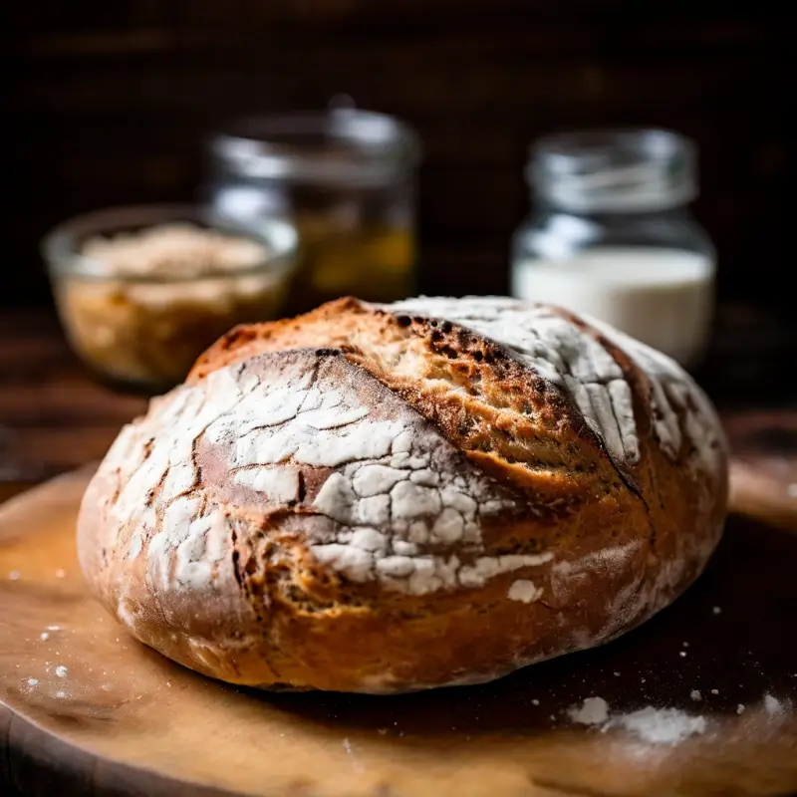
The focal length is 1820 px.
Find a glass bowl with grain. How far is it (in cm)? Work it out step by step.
Position in the image: (161, 285)
Opposite edges: (58, 307), (295, 259)
Size in pixels = sqrt((295 - 58)^2 + (307 - 259)^2) = 242 px
Actual size: about 11.5 cm
Depth = focal length * actual size / size in pixels = 1820 * 11.5 / 242 = 86.5 cm
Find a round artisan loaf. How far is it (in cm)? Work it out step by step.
Position in the image: (406, 497)
Opposite edges: (78, 537), (725, 457)
Size in pixels = sqrt((725 - 78)^2 + (537 - 457)^2) = 652 px
Actual size: about 21.8 cm
Depth = focal length * actual size / size in pixels = 1820 * 21.8 / 652 = 60.9 cm
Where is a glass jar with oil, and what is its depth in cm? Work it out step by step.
Position in the image: (327, 196)
Opposite edges: (231, 125), (414, 264)
Size in pixels = sqrt((414 - 231)^2 + (264 - 125)^2) = 230 px
Actual size: about 11.4 cm
Depth = focal length * actual size / size in pixels = 1820 * 11.4 / 230 = 90.2 cm
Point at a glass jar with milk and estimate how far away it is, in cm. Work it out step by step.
Position in the image: (619, 237)
Opposite edges: (559, 135), (694, 363)
Size in pixels = sqrt((694 - 559)^2 + (363 - 135)^2) = 265 px
Actual size: about 12.6 cm
Depth = focal length * actual size / size in pixels = 1820 * 12.6 / 265 = 86.5 cm
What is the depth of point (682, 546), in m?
0.637
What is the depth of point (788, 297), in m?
1.051
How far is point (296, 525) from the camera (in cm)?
59.7
